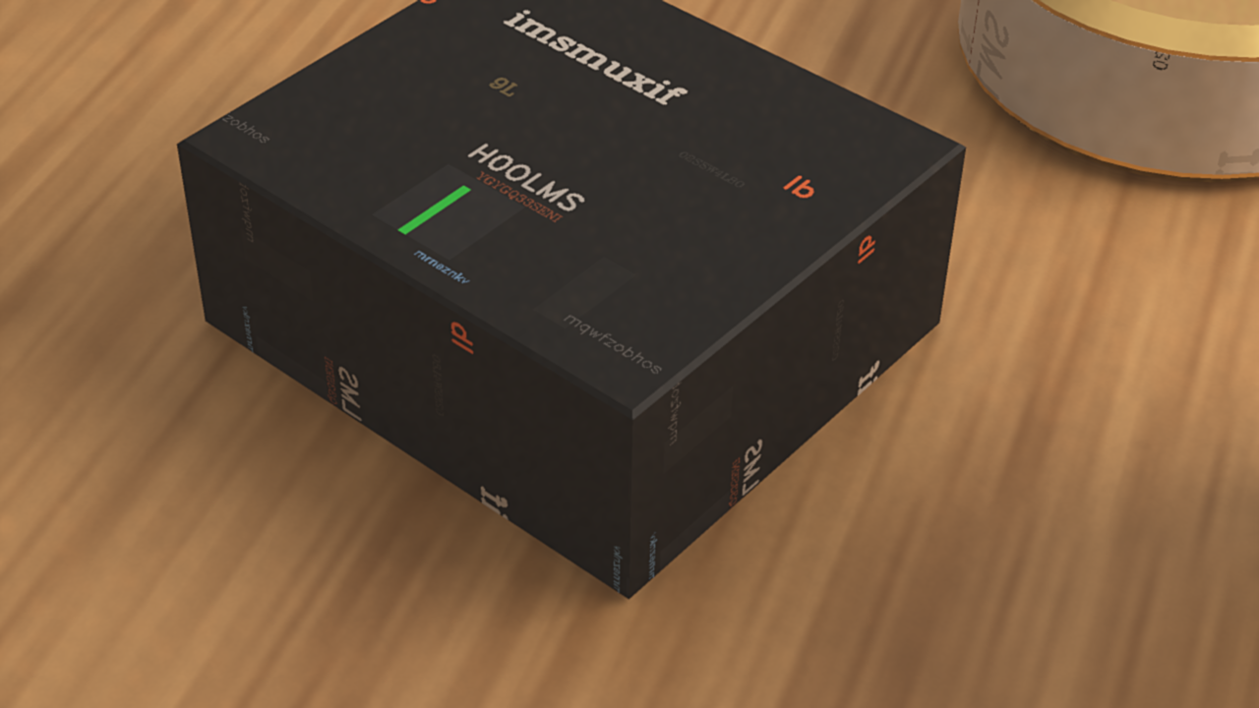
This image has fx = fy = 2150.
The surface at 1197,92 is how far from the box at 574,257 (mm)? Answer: Approx. 130 mm.
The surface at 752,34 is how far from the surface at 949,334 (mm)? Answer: Approx. 95 mm.
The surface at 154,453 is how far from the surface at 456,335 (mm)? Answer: Approx. 62 mm.
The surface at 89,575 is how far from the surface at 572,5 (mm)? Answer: Approx. 127 mm.
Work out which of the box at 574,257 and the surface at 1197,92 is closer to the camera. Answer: The box at 574,257.
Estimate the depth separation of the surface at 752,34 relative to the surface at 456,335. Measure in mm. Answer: Approx. 118 mm.
